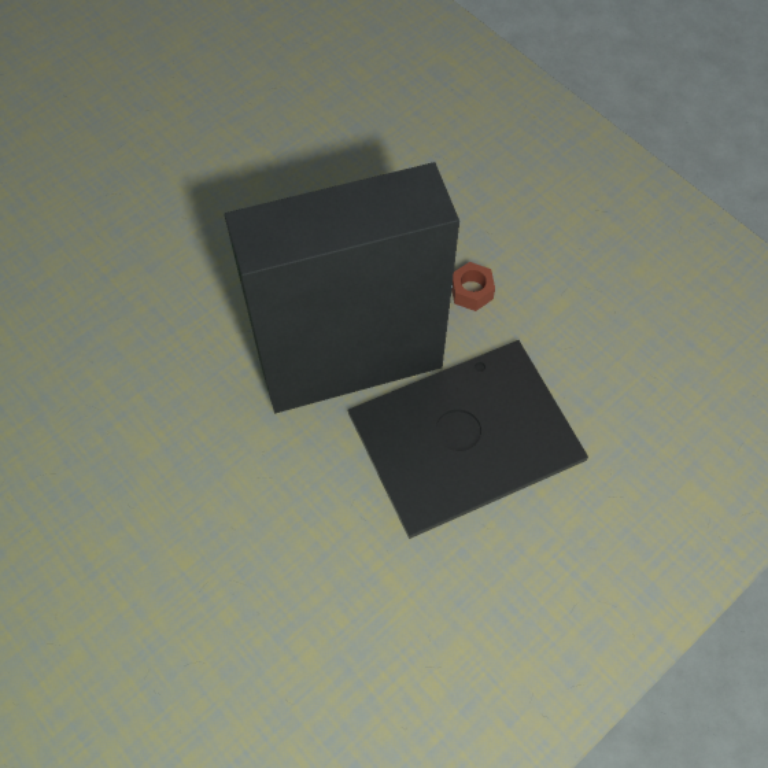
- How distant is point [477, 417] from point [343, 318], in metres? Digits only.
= 0.175
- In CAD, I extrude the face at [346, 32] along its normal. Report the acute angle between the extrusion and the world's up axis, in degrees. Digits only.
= 0
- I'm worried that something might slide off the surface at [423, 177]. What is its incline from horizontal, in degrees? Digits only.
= 0
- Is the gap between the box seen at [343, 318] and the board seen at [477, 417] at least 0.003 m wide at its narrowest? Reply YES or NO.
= YES
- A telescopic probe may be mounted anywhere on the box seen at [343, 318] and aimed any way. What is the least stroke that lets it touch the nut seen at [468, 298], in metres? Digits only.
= 0.034
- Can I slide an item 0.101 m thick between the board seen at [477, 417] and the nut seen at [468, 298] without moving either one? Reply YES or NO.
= NO
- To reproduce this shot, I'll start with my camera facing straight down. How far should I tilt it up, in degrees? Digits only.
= 27
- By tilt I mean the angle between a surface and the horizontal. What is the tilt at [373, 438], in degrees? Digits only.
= 0
